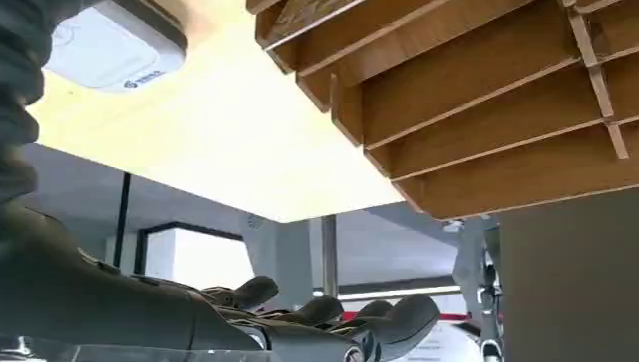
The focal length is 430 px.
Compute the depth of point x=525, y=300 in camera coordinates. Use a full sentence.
Point x=525, y=300 sits 30.4 centimeters from the camera.
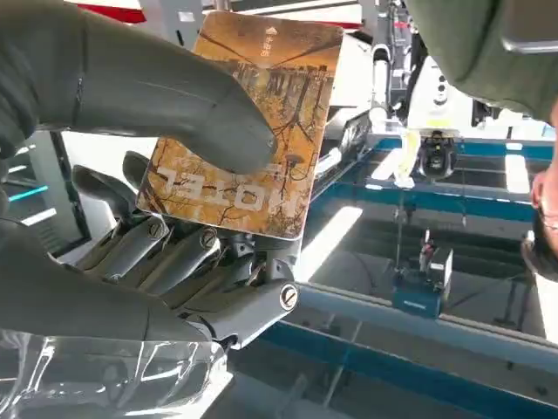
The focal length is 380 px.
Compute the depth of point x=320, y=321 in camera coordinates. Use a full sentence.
Point x=320, y=321 sits 283.8 centimeters from the camera.
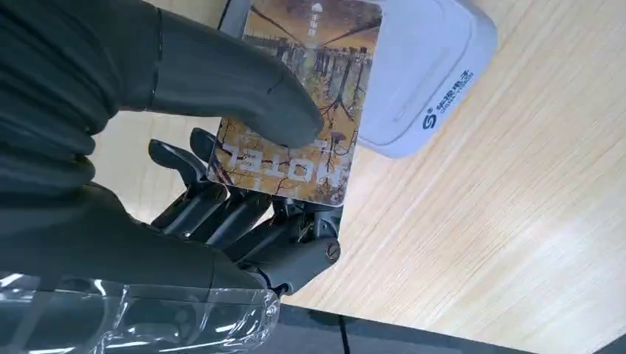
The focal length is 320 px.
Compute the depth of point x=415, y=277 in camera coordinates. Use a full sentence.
Point x=415, y=277 sits 29.7 centimeters from the camera.
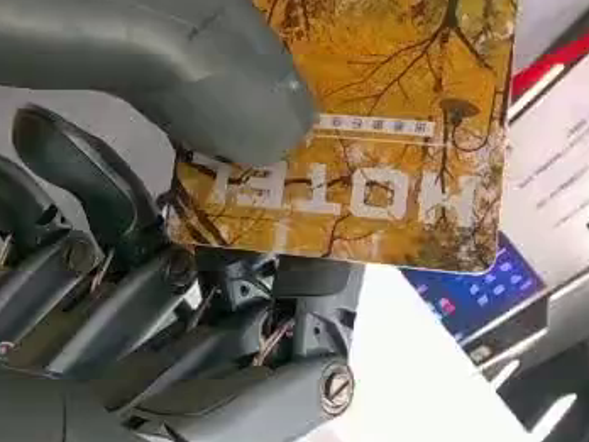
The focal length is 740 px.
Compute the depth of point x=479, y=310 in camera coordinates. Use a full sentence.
Point x=479, y=310 sits 974.1 centimeters from the camera.
